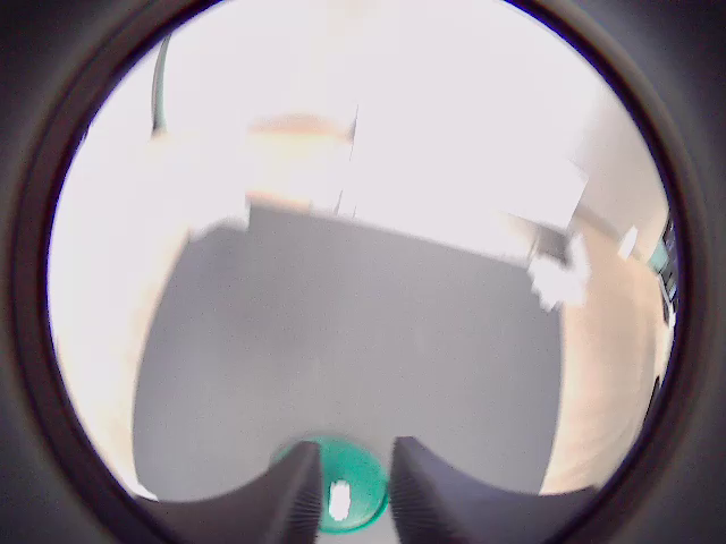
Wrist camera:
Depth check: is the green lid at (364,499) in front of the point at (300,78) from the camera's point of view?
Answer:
yes
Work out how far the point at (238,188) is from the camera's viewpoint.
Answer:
31.3 cm
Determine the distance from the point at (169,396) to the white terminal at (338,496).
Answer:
15.7 cm
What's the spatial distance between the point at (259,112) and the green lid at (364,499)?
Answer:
44.1 cm
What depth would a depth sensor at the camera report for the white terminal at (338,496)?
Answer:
17.2 cm
